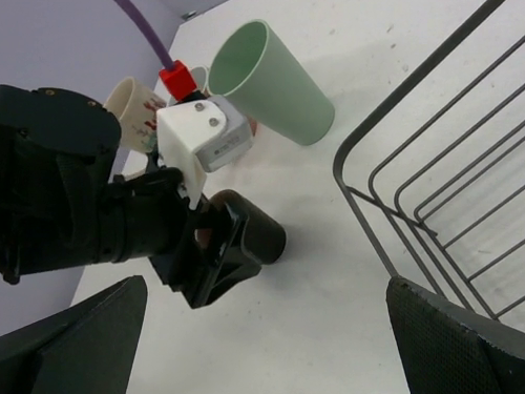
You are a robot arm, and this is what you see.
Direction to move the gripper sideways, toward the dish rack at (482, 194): right.
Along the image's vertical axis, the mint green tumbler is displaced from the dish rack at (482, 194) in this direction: up.
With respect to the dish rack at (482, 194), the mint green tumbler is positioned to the left in the frame.
